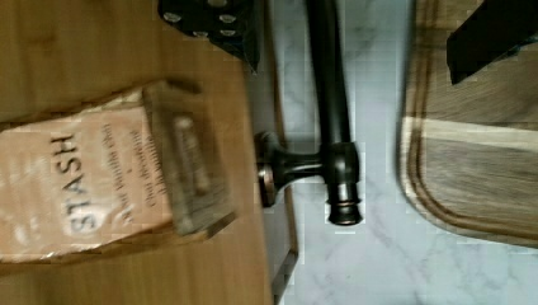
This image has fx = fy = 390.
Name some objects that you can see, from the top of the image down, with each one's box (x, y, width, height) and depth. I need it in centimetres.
- wooden cutting board: [400, 0, 138, 247], 31.0 cm
- black metal drawer handle: [256, 0, 106, 225], 26.0 cm
- cardboard STASH box: [0, 80, 233, 194], 20.0 cm

